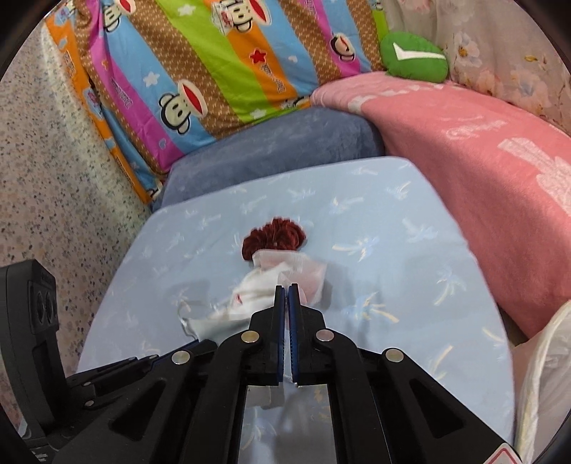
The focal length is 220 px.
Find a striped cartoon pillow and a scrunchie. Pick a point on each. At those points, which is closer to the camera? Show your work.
Striped cartoon pillow: at (214, 64), depth ≈ 59.2 cm
Scrunchie: at (273, 237), depth ≈ 27.7 cm
Depths: 27.7 < 59.2
Answer: scrunchie
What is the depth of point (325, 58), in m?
0.698
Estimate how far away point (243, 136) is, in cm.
78.5
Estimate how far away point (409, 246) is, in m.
0.235
